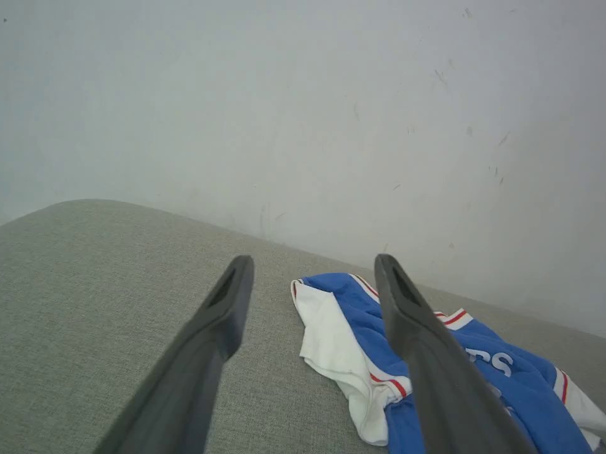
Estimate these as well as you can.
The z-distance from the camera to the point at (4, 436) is 19.2 cm.
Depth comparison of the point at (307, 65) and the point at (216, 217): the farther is the point at (216, 217).
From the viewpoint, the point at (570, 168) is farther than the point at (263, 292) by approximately 14.8 cm.
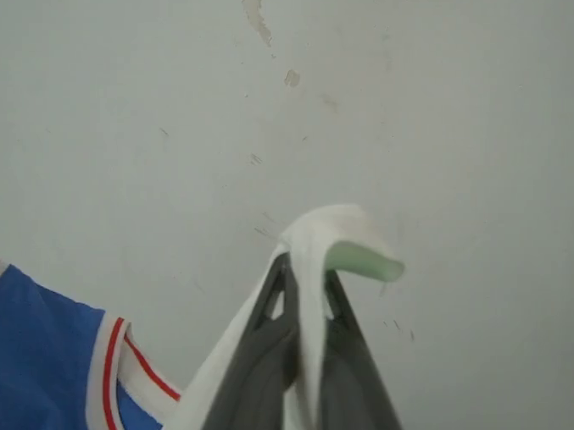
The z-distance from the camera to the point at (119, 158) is 55.2 cm.
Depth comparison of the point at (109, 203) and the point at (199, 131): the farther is the point at (109, 203).
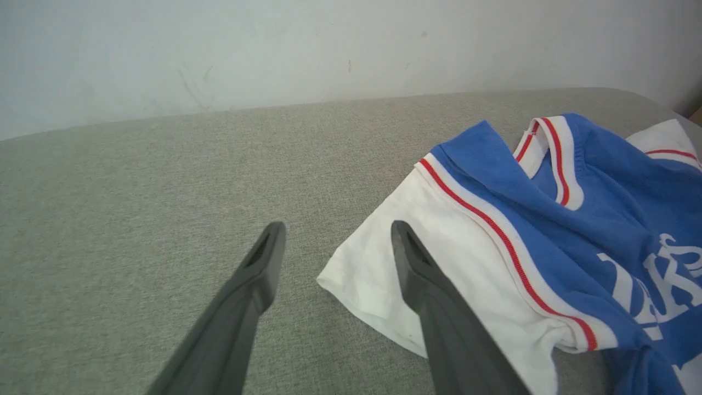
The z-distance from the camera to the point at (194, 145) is 26.7 cm.
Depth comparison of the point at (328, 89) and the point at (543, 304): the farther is the point at (328, 89).
